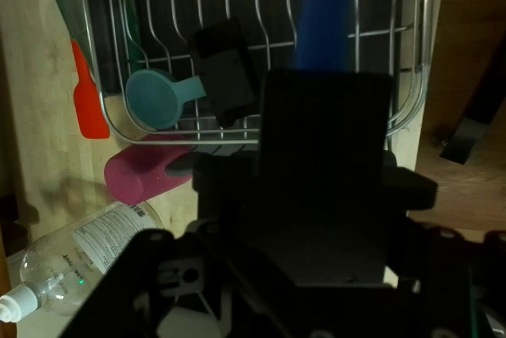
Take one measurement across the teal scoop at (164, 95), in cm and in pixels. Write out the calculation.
Real size ≈ 6.8 cm
Edges: (159, 129), (168, 73)
Size in the image = sqrt((168 - 159)^2 + (129 - 73)^2) = 57 px
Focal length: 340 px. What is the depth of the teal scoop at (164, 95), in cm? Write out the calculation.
Distance = focal length * real size / size in the image = 340 * 6.8 / 57 = 40.6 cm
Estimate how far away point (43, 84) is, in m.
0.557
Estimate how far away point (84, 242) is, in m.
0.411
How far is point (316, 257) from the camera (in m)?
0.135
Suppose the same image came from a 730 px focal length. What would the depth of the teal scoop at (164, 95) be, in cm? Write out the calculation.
Distance = focal length * real size / size in the image = 730 * 6.8 / 57 = 87.1 cm
